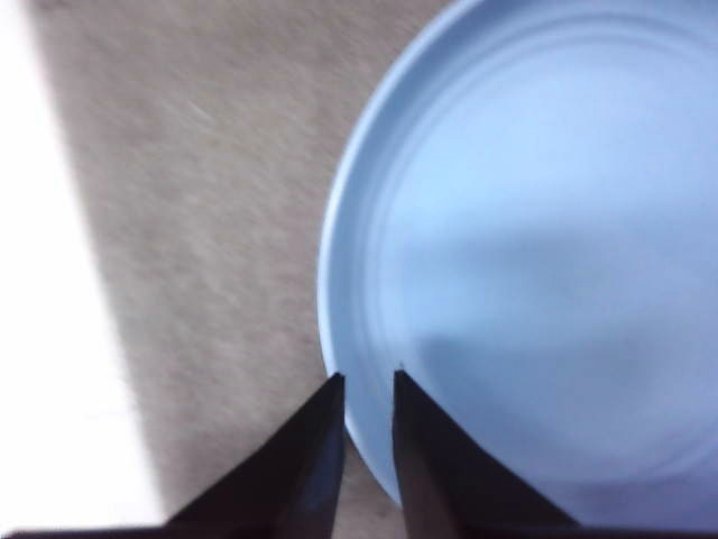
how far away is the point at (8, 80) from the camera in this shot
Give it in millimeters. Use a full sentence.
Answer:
The point at (8, 80) sits 149 mm from the camera.
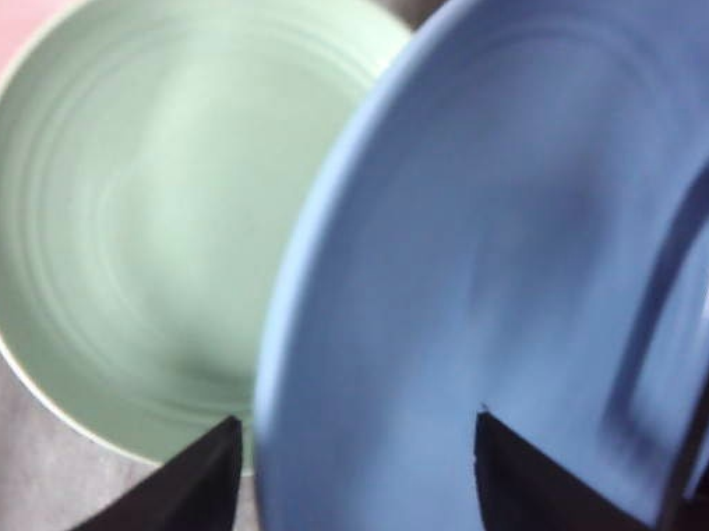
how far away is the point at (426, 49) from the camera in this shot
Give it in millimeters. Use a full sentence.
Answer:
The point at (426, 49) sits 102 mm from the camera.
